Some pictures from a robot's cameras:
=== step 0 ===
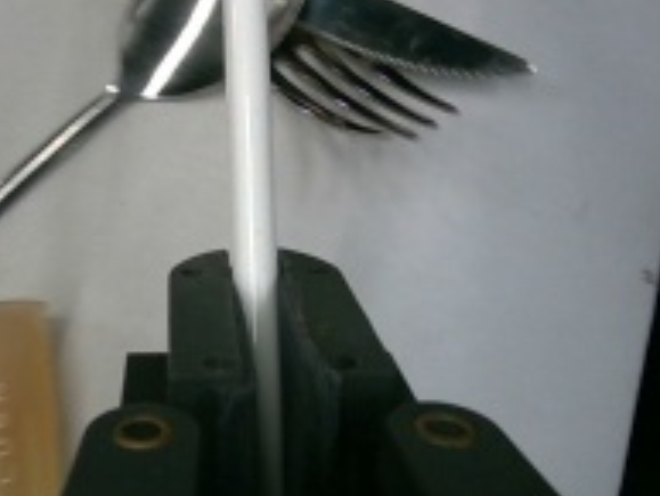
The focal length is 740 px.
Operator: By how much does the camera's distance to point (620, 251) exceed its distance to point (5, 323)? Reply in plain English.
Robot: My estimate is 3.5 cm.
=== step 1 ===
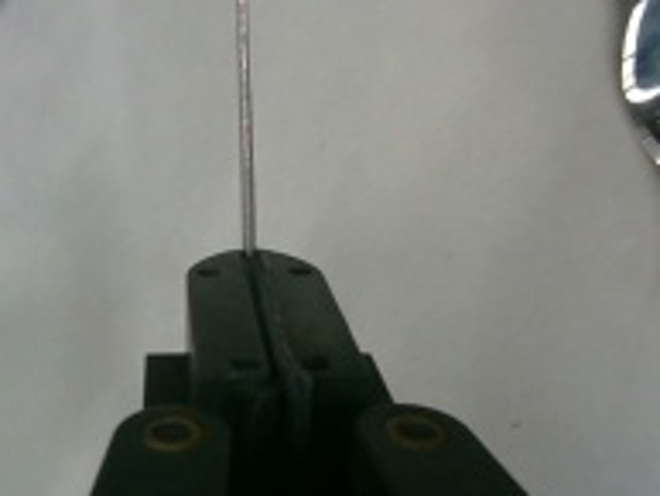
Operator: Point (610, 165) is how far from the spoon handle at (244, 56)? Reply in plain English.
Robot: Around 7.5 cm.
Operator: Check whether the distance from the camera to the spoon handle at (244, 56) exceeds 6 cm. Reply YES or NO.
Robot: YES.
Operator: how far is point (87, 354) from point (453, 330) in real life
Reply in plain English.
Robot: I'd say 7.2 cm.
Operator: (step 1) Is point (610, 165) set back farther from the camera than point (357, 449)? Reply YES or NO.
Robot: YES.
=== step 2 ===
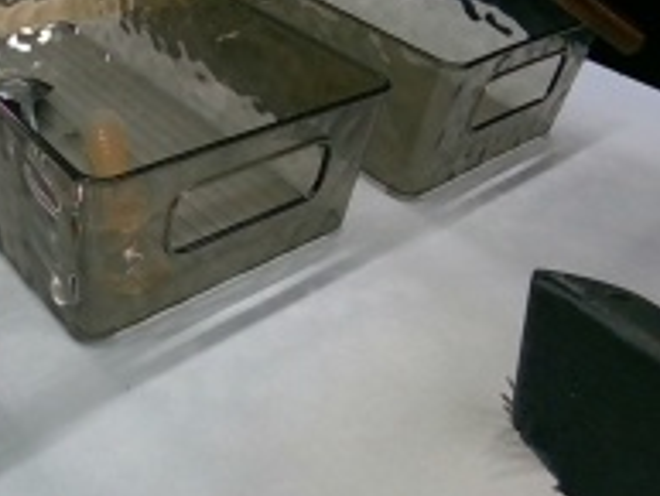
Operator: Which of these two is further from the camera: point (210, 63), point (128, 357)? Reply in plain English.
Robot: That's point (210, 63).
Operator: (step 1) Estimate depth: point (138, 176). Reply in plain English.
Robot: 14.4 cm.
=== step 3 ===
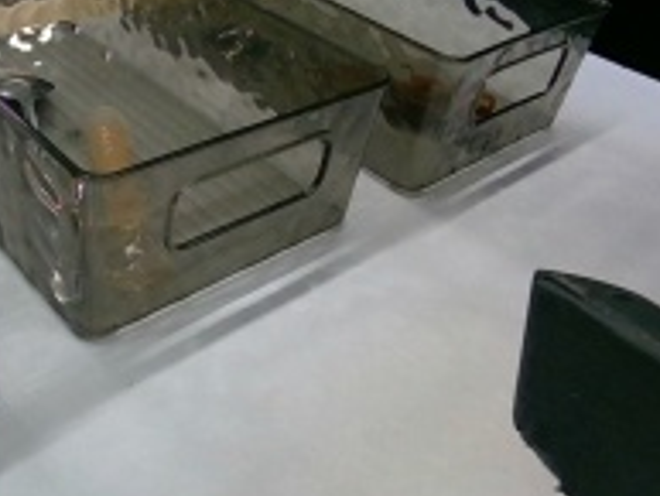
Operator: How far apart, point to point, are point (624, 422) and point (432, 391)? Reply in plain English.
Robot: My estimate is 20.5 cm.
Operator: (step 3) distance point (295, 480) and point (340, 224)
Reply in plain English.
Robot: Close to 14.7 cm.
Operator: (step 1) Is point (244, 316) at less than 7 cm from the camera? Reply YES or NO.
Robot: NO.
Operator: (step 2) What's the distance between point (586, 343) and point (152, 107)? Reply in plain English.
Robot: 35.7 cm or so.
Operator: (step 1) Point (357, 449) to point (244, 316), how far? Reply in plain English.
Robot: My estimate is 2.3 cm.
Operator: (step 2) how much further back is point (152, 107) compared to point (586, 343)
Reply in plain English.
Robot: By about 32.0 cm.
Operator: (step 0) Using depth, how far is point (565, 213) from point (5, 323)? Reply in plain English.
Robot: ~12.4 cm
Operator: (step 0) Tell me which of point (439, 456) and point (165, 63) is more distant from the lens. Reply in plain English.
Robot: It's point (165, 63).
